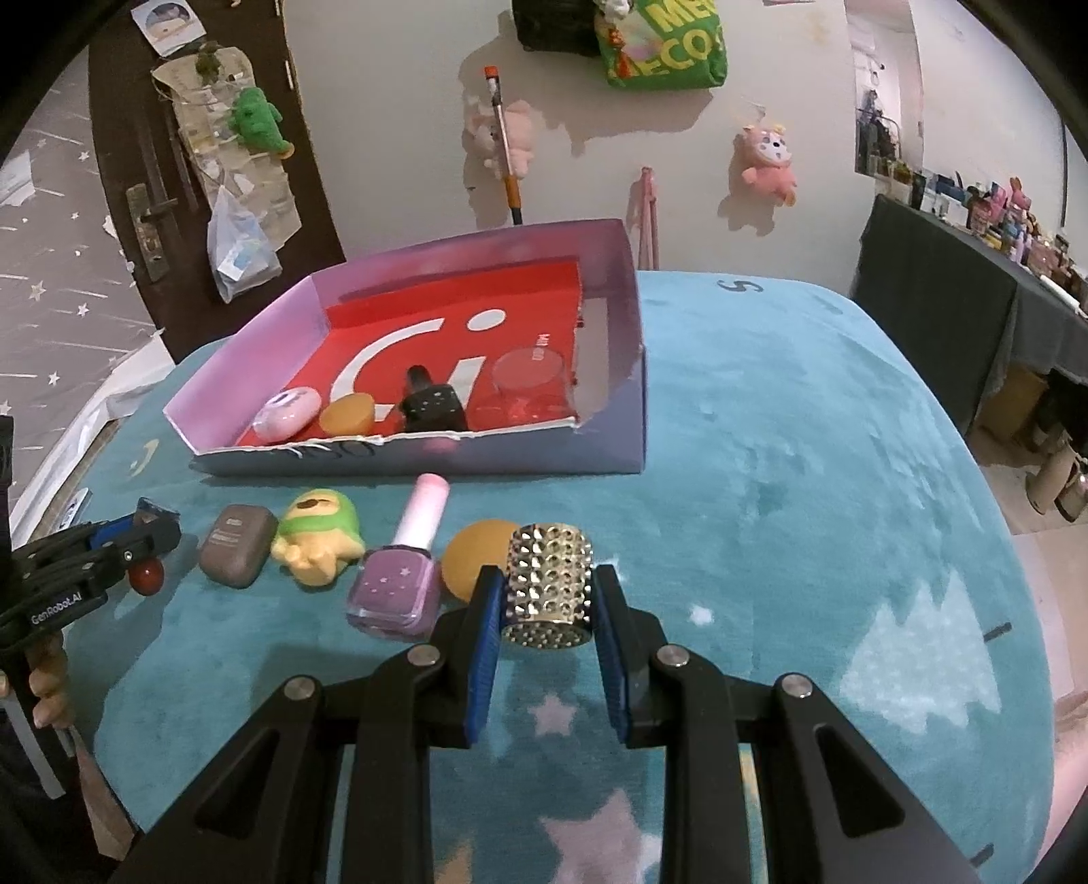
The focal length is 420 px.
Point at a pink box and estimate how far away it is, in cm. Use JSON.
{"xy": [217, 403], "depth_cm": 25.2}
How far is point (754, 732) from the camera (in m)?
0.064
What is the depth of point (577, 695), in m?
0.130
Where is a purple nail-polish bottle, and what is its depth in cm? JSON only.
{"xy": [394, 593], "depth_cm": 14.7}
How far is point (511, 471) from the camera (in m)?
0.201
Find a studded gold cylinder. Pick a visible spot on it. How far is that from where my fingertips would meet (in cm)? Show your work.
Where the fingertips would meet: at (548, 586), depth ≈ 12.9 cm
Studded gold cylinder: at (549, 563), depth ≈ 11.3 cm
Ahead = object depth - fingertip depth = 11.3 - 12.9 = -1.6 cm
Right of the fingertips ≈ 0.0 cm
Down from the fingertips ≈ -1.1 cm
Distance = sqrt(ahead^2 + right^2 + down^2) = sqrt((-1.6)^2 + 0.0^2 + (-1.1)^2) = 1.9 cm
